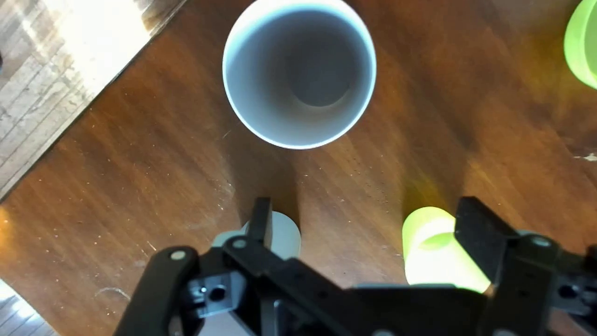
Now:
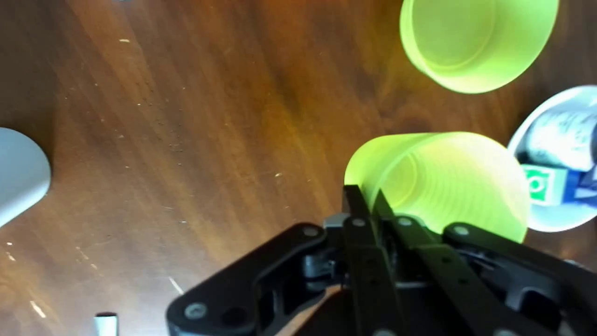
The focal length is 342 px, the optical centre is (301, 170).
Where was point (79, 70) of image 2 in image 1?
[308, 162]
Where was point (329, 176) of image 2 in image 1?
[518, 197]
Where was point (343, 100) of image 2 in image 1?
[518, 131]
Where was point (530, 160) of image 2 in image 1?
out of view
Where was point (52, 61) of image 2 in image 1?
[291, 160]
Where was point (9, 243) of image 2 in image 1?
hidden
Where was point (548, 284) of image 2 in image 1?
on the gripper
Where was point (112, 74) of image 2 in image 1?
[330, 159]
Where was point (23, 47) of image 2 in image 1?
[272, 156]
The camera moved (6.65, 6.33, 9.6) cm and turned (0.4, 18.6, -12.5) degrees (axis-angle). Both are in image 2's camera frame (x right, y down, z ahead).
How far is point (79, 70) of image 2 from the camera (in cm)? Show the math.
Match in image 1: (308, 162)
Lens distortion: small
With the camera's turn undone = (308, 162) rotated by (-0.4, -18.6, 12.5) degrees = (196, 153)
Parallax in x = 196 - 79 = 117 px
Pixels from centre = 196 - 301 = -105 px
Depth = (focal length * move right - pixels from centre * move ahead) / parallax = (342 * 6.65 - (-105) * 9.6) / 117 = (2274.3 - (-1008)) / 117 = 3282.3 / 117 = 28.1 cm
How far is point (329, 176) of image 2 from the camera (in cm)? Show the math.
Match in image 1: (518, 197)
Lens distortion: small
With the camera's turn undone = (518, 197) rotated by (-0.4, -18.6, 12.5) degrees = (376, 225)
Parallax in y = 225 - 176 = 49 px
Pixels from centre = 225 - 170 = 55 px
Depth = (focal length * move down - pixels from centre * move ahead) / parallax = (342 * 6.33 - 55 * 9.6) / 49 = (2164.86 - 528) / 49 = 1636.86 / 49 = 33.4 cm
